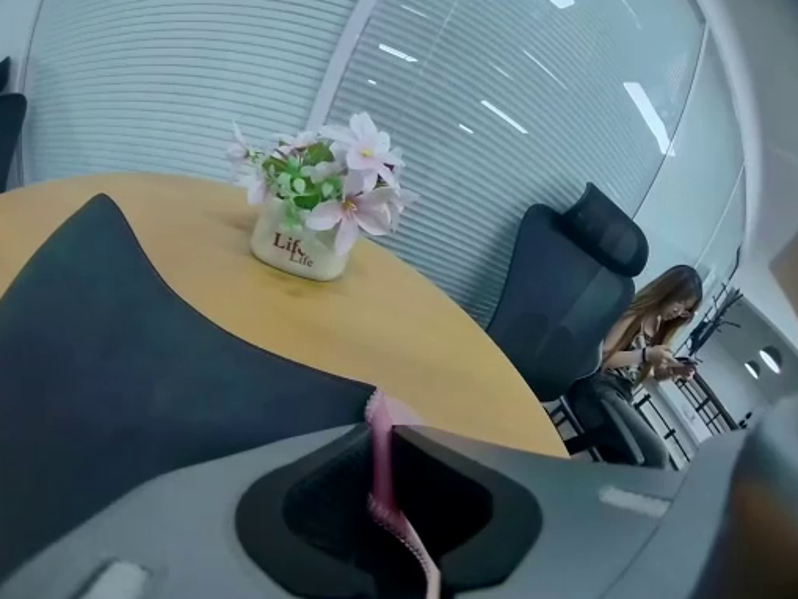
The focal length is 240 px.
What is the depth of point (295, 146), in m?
0.227
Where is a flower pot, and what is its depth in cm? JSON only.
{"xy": [298, 251], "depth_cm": 25.8}
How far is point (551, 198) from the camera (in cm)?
58.0
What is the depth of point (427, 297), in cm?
38.0
